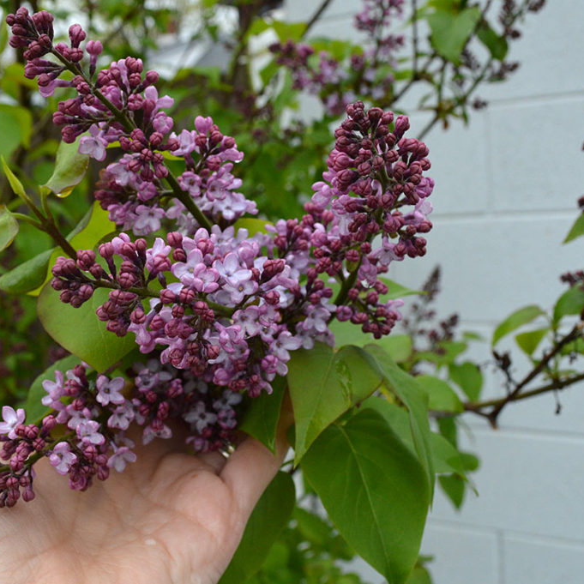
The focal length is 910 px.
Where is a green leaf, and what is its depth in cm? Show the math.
Pixel: (412, 403)
Edge pixels: (376, 345), (430, 495)
Apparent size = √((430 − 376)² + (495 − 345)²) = 159 px
Actual size ≈ 4.7 cm
Depth = focal length × actual size ÷ apparent size = 910 × 4.7 ÷ 159 = 26.9 cm
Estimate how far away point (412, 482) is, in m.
0.271
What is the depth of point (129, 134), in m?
0.258
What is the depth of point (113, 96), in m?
0.254
